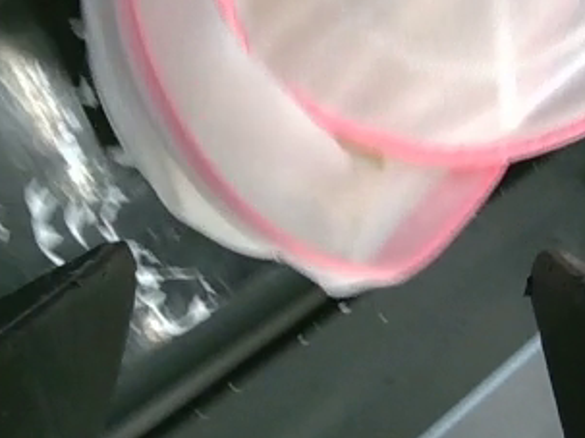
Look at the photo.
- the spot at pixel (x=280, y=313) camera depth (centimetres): 33.7
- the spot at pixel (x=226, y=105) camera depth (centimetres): 19.6
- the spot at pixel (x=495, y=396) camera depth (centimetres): 46.1
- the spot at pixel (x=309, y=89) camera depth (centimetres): 20.2
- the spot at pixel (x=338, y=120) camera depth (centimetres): 20.6
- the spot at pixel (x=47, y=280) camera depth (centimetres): 11.9
